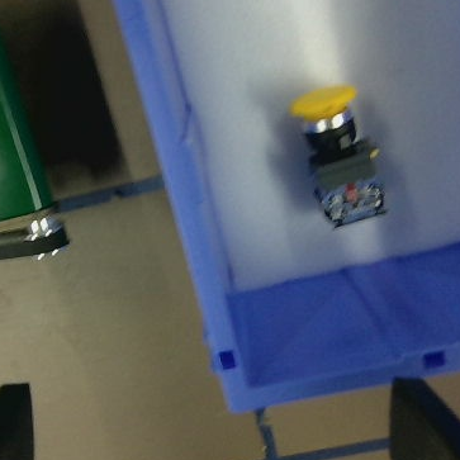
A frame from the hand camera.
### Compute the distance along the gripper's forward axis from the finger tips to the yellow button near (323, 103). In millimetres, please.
178 millimetres

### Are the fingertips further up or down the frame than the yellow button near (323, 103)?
down

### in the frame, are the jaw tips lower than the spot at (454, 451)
no

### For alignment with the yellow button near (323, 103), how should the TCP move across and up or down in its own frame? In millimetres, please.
76 millimetres to the right, 83 millimetres up

